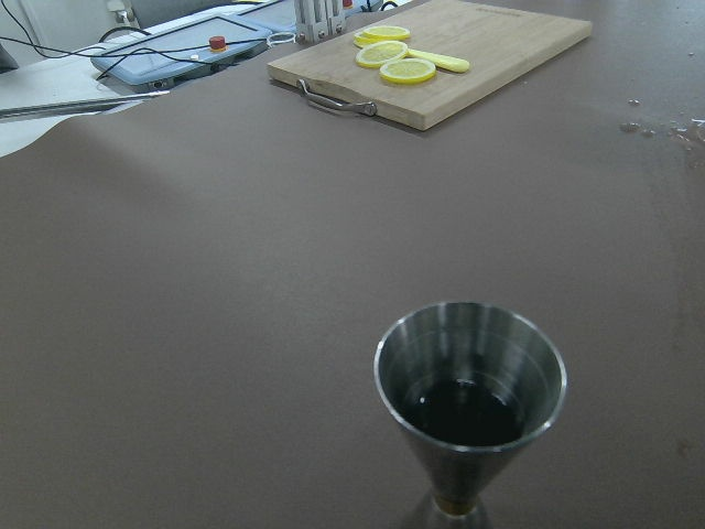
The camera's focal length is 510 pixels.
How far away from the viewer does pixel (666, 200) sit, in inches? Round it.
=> 14 in
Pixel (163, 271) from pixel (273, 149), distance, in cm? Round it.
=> 17 cm
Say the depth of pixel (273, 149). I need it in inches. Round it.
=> 19 in
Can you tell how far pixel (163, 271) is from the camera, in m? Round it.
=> 0.35 m
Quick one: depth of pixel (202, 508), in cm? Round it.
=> 22 cm
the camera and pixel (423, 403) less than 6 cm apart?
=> no
